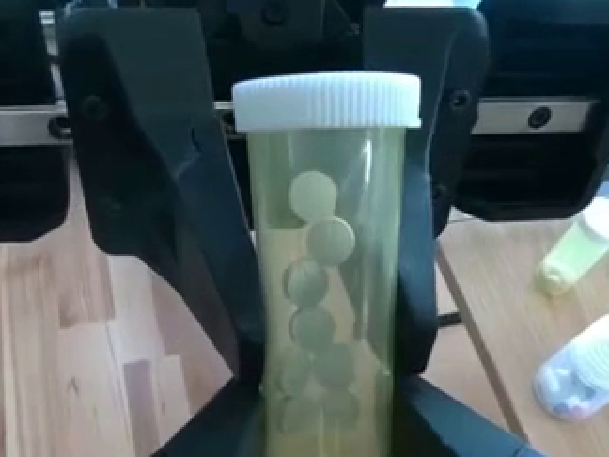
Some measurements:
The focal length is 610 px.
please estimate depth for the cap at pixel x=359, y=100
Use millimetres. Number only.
86
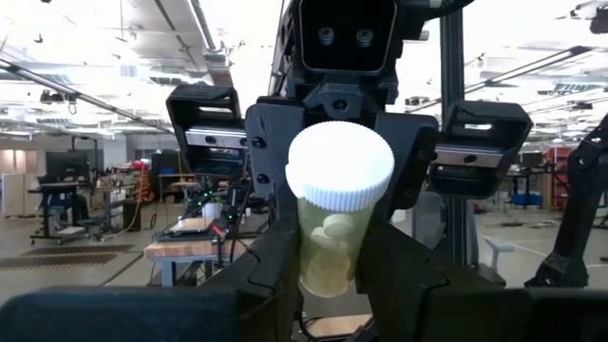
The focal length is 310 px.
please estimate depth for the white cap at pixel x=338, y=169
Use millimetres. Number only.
71
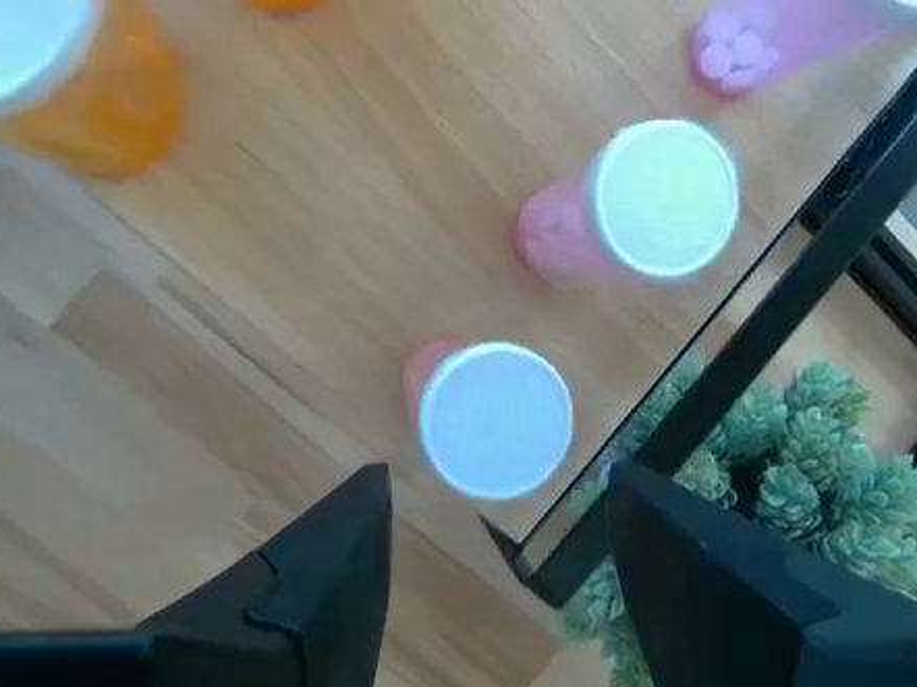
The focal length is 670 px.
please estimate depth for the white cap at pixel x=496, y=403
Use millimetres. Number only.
113
